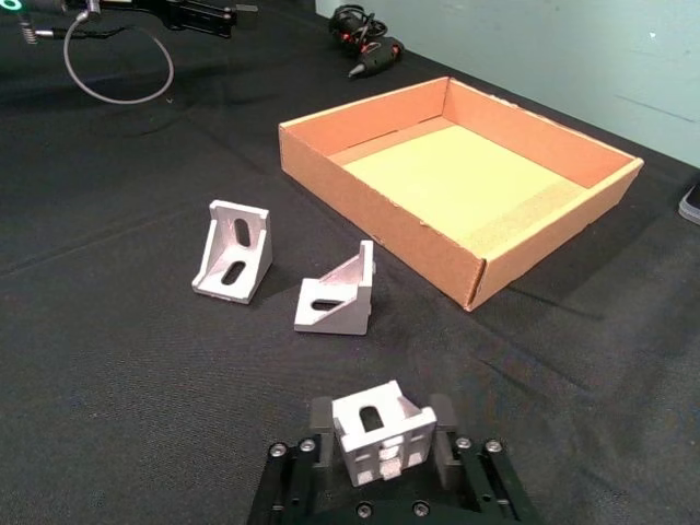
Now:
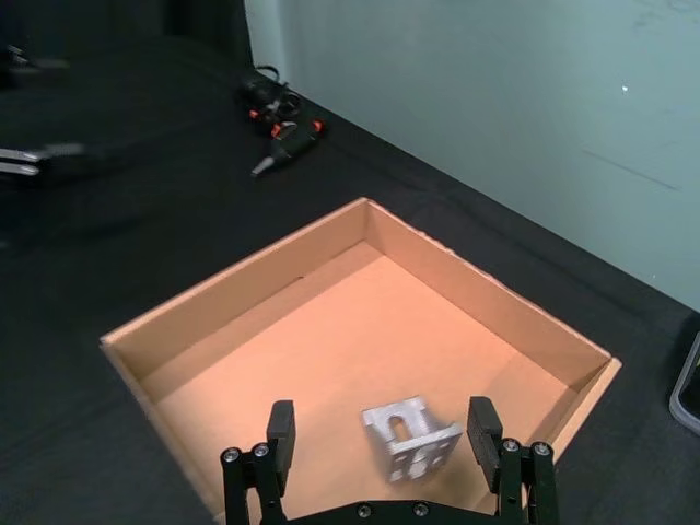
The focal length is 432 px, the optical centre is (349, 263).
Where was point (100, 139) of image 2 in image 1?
[221, 52]
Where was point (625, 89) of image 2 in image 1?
[652, 35]
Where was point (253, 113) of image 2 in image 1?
[345, 35]
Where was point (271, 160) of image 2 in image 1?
[363, 66]
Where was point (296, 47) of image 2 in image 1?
hidden
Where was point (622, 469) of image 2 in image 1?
[641, 236]
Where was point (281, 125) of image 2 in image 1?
[368, 45]
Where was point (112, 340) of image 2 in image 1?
[284, 126]
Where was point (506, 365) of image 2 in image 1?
[555, 183]
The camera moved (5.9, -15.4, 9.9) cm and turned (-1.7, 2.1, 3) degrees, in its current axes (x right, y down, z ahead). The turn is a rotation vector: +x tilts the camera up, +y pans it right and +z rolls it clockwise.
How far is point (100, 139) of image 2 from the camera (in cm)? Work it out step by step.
In image 1: (221, 52)
Lens distortion: small
Without the rotation = (221, 52) rotated by (1.7, -2.1, -3) degrees = (190, 41)
Disparity in y = 41 - 139 = -98 px
Pixels from centre = 41 - 263 = -222 px
Depth = (focal length × move down - pixels from centre × move ahead) / disparity = (432 × (-15.4) - (-222) × 9.9) / (-98) = (-6652.8 - (-2197.8)) / (-98) = -4455 / (-98) = 45.5 cm
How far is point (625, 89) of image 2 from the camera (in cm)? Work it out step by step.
In image 1: (652, 35)
Lens distortion: small
Without the rotation = (652, 35) rotated by (1.7, -2.1, -3) degrees = (621, 9)
Disparity in y = 9 - 89 = -80 px
Pixels from centre = 9 - 263 = -254 px
Depth = (focal length × move down - pixels from centre × move ahead) / disparity = (432 × (-15.4) - (-254) × 9.9) / (-80) = (-6652.8 - (-2514.6)) / (-80) = -4138.2 / (-80) = 51.7 cm
